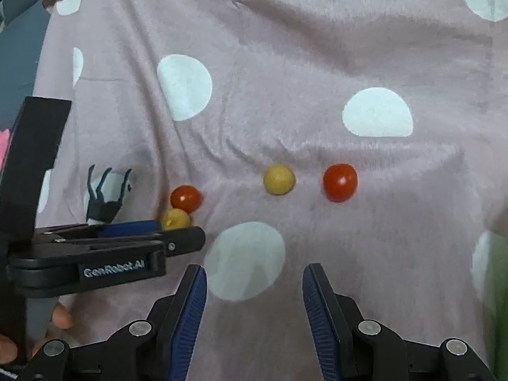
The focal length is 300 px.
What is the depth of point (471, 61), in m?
0.209
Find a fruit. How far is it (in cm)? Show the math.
Position in the image: (279, 180)
Edges: (263, 180), (296, 180)
Size in the image = 296 - 263 = 33 px
Real size: about 2.9 cm
Depth = focal length * real size / size in the image = 300 * 2.9 / 33 = 26.4 cm
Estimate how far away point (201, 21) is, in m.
0.275
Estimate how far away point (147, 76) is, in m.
0.289
